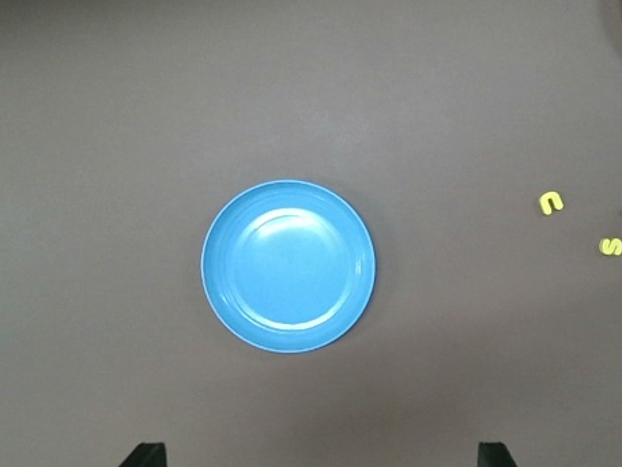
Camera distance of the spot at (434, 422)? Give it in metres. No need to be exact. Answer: 0.62 m.
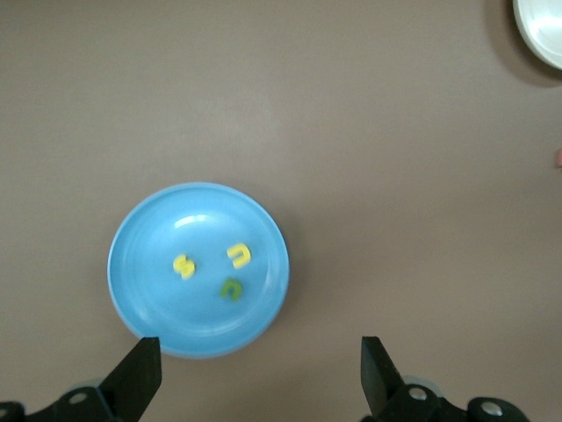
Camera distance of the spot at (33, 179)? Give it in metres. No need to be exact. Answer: 0.37 m.
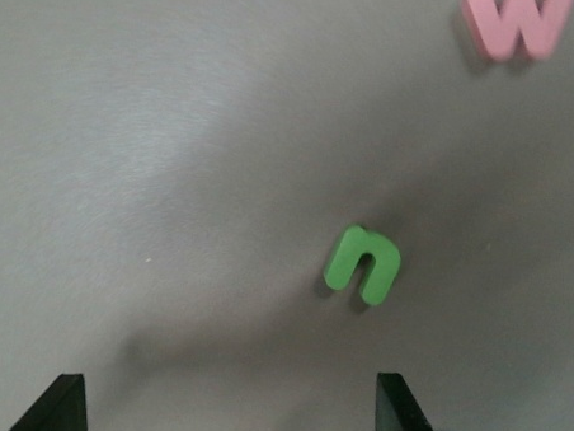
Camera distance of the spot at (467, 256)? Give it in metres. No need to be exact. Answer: 0.19 m.
